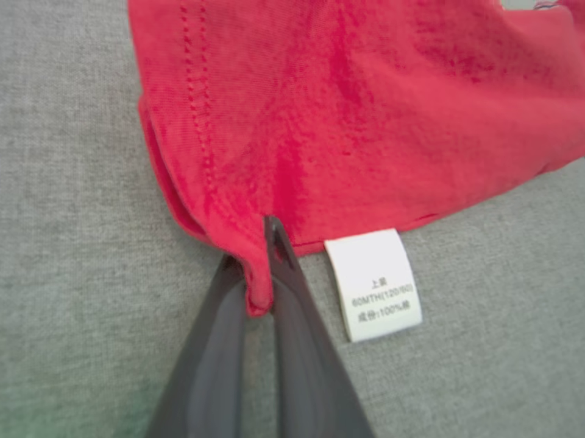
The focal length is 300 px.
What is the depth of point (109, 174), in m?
0.088
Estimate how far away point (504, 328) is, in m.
0.107
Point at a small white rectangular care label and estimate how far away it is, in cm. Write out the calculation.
Position in the image: (375, 285)
Opposite edges: (362, 234), (387, 334)
Size in the image = √((387 − 362)² + (334 − 234)²) = 103 px
Real size ≈ 3.2 cm
Depth = focal length × real size / size in the image = 300 × 3.2 / 103 = 9.3 cm
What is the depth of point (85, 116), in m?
0.093
